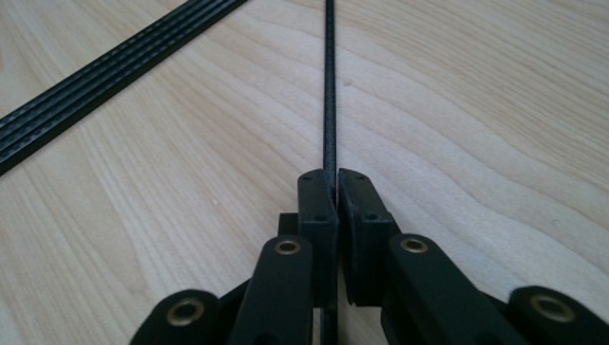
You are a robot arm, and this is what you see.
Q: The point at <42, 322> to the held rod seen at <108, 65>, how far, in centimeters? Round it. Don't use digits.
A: Eleven centimetres.
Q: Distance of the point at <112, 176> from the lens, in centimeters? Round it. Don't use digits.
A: Thirteen centimetres.
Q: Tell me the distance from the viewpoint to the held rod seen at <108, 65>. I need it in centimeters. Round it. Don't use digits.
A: Fourteen centimetres.
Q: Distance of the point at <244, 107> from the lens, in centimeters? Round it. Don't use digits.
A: Thirteen centimetres.
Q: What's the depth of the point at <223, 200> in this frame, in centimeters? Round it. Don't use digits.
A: Twelve centimetres.
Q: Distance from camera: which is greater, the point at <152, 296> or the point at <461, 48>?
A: The point at <461, 48>.
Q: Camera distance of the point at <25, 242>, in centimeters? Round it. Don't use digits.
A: Twelve centimetres.
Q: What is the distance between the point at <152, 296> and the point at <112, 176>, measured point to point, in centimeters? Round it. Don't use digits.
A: Five centimetres.
